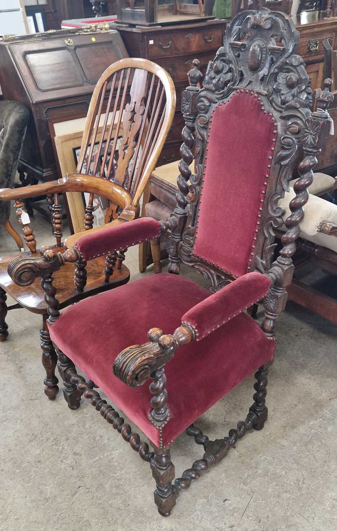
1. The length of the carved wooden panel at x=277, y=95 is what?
Roughly 2.7 ft
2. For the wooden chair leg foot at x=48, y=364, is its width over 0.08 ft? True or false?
True
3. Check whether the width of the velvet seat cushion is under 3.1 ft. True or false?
True
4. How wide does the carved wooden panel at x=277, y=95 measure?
Roughly 1.2 ft
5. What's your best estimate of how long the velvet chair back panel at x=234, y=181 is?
Roughly 1.8 ft
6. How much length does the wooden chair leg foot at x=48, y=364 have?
Roughly 0.9 ft
